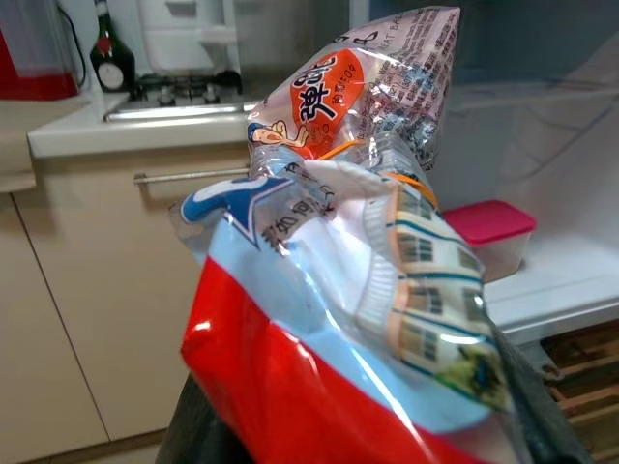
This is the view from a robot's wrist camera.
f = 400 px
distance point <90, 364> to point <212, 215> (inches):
34.8
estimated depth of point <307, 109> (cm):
10.6
